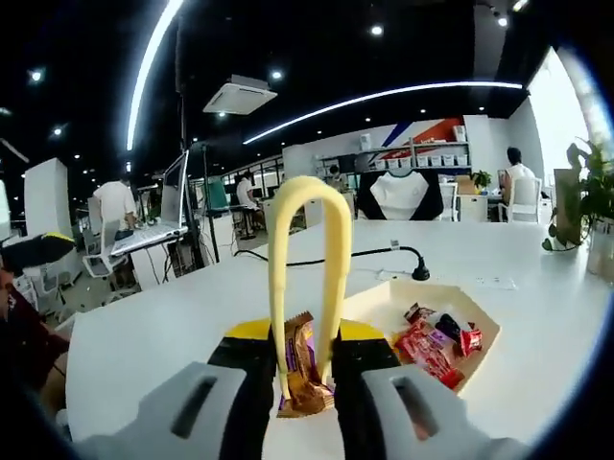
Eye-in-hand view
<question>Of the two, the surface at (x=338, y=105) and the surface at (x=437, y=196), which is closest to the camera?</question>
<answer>The surface at (x=437, y=196) is closest.</answer>
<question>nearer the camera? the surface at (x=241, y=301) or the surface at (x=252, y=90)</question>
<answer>The surface at (x=241, y=301) is closer to the camera.</answer>
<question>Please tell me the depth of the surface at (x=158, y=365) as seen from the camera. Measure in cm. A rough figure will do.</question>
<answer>Estimated at 16 centimeters.</answer>
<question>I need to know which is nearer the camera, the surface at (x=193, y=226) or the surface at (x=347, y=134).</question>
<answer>Looks like the surface at (x=193, y=226).</answer>
